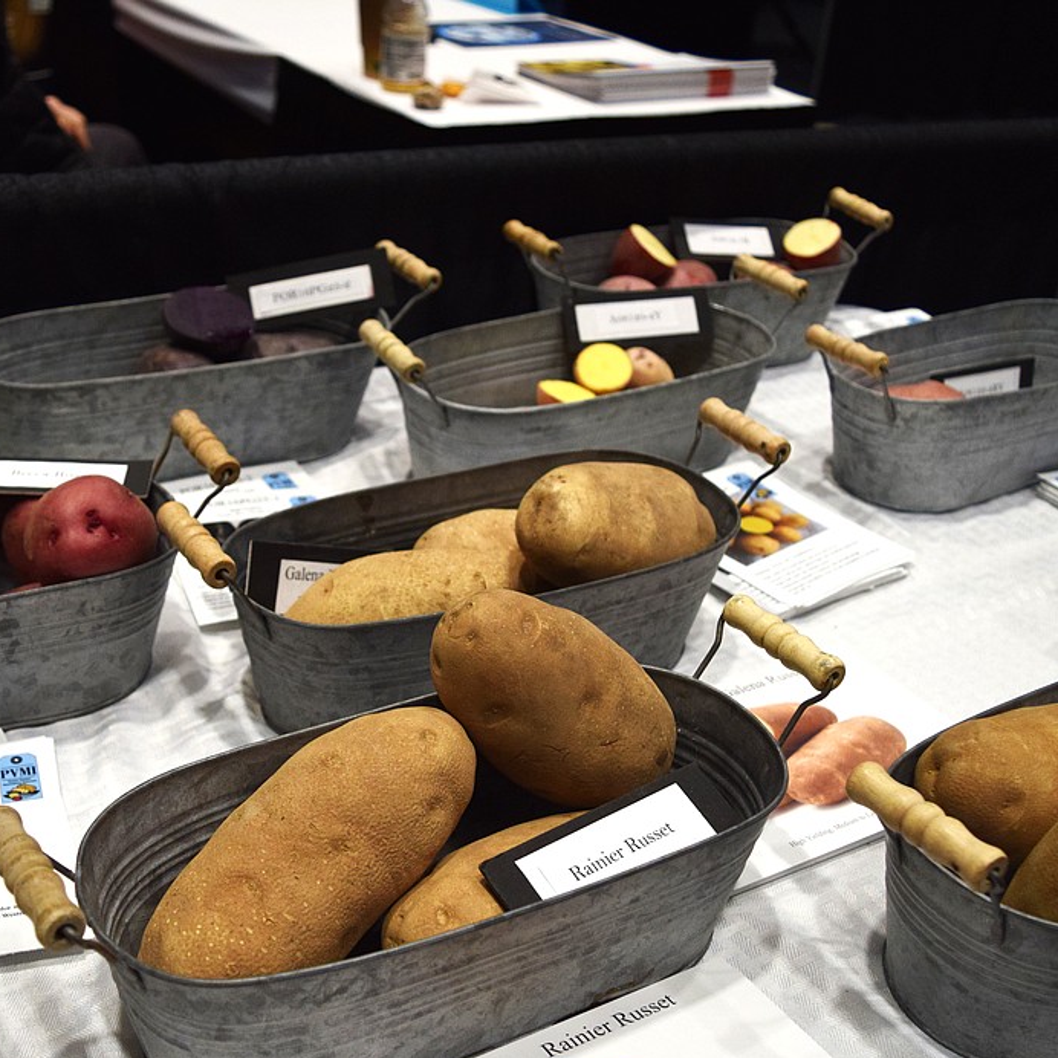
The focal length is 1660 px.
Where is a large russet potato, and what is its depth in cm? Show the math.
Location: (318, 847)
Opposite edges: (168, 970), (465, 734)
Apparent size = √((465 − 168)² + (970 − 734)²) = 379 px
True size ≈ 17.3 cm
Distance from the camera = focal length × true size ÷ apparent size = 1660 × 17.3 ÷ 379 = 75.8 cm
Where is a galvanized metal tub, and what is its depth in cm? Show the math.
Location: (421, 980)
Opposite edges: (126, 1002), (752, 846)
Apparent size = √((752 − 126)² + (1002 − 846)²) = 645 px
True size ≈ 29.0 cm
Distance from the camera = focal length × true size ÷ apparent size = 1660 × 29.0 ÷ 645 = 74.6 cm
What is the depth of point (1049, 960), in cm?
73.0
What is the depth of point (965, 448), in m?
1.23
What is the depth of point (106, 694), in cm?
102.5
